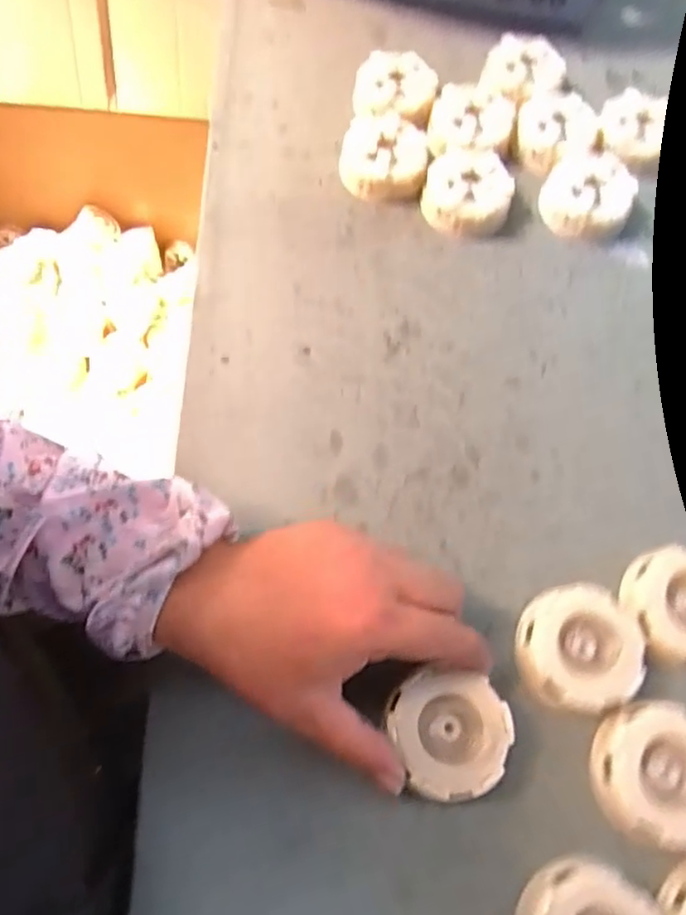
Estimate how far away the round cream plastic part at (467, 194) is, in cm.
46.4
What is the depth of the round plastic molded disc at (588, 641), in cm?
33.7
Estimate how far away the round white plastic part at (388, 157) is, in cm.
47.2
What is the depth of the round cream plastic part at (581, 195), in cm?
47.2
